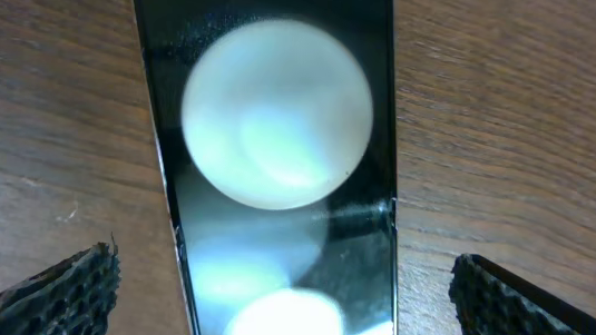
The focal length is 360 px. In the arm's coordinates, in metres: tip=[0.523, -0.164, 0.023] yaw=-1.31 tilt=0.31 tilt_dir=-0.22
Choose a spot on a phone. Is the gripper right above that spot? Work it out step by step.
Phone: at (265, 16)
Spot straight below the gripper: (279, 232)
Error right in the image: about -0.005 m
Error up in the image: about 0.068 m
Image right, in the arm's axes = (cos(yaw), sin(yaw)) = (cos(-1.31), sin(-1.31)) = (0.258, -0.966)
Image up, in the arm's axes = (-sin(yaw), cos(yaw)) = (0.966, 0.258)
Move = error right * image right + error up * image up = -0.005 * (0.258, -0.966) + 0.068 * (0.966, 0.258) = (0.064, 0.022) m
Goal = tip + move = (0.523, -0.164) + (0.064, 0.022) = (0.587, -0.142) m
Length of the move = sqrt(0.064^2 + 0.022^2) = 0.068 m
Lined up (within 0.02 m)? 0.068 >= 0.02, so no
